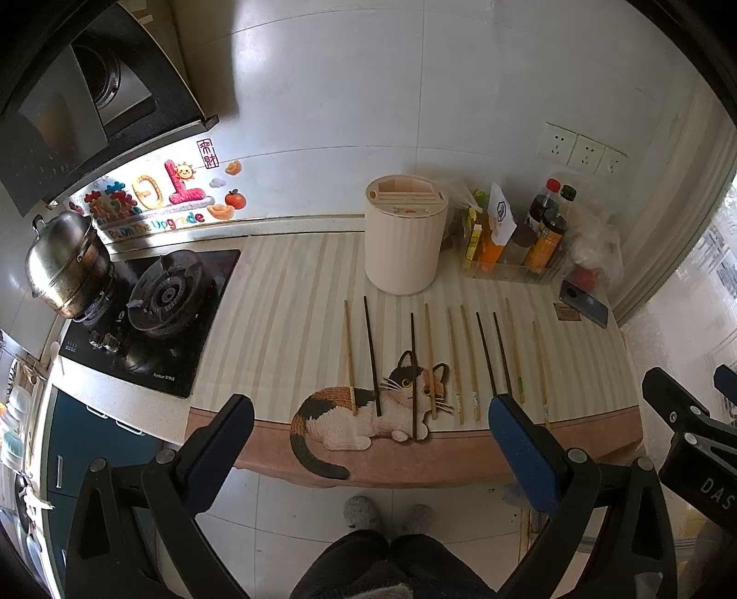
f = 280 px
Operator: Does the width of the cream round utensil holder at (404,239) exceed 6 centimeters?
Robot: yes
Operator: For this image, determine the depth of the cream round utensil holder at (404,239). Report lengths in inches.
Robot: Its depth is about 17.6 inches.
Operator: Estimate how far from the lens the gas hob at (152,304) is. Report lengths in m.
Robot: 0.543 meters.
